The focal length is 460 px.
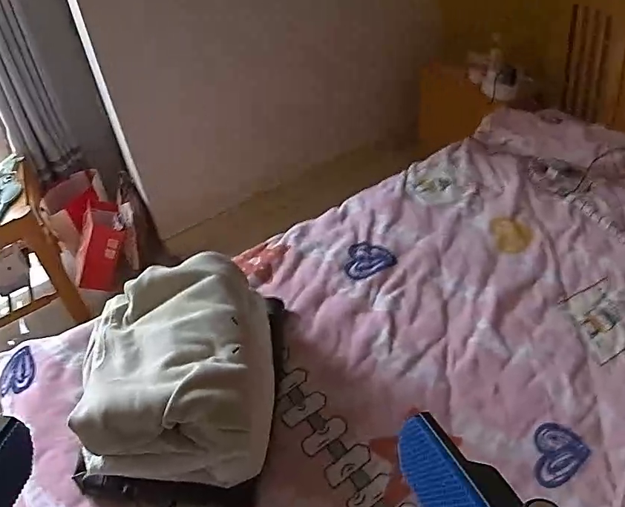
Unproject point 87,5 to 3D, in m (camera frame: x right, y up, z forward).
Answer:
(-0.619, 0.763, 1.089)

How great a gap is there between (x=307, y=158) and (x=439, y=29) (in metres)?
0.959

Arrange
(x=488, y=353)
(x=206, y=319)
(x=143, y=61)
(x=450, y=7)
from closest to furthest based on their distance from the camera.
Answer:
(x=206, y=319) → (x=488, y=353) → (x=143, y=61) → (x=450, y=7)

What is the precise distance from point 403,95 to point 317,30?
0.611 metres

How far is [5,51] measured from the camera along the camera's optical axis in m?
1.309

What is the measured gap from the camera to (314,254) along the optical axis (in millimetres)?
1003

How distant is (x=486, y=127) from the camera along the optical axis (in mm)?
1332

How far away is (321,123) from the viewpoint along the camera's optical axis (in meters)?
1.883

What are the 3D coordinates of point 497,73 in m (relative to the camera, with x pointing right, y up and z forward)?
(0.722, 0.672, 1.524)

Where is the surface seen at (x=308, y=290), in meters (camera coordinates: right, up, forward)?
(-0.008, -0.075, 0.925)

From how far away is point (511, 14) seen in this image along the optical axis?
1.591 metres

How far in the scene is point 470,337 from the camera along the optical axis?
2.653 feet

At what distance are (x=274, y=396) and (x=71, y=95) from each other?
5.233ft

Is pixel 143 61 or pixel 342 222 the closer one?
pixel 342 222

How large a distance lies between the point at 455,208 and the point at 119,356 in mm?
842

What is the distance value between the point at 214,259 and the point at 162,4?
0.993m

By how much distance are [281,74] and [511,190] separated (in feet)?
3.158

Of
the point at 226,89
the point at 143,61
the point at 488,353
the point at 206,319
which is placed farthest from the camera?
the point at 226,89

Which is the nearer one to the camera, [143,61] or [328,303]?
[328,303]

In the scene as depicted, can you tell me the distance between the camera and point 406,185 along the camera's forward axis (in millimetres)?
1179

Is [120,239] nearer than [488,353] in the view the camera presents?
No

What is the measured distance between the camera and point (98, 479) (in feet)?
1.921

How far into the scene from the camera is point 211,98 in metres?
1.525
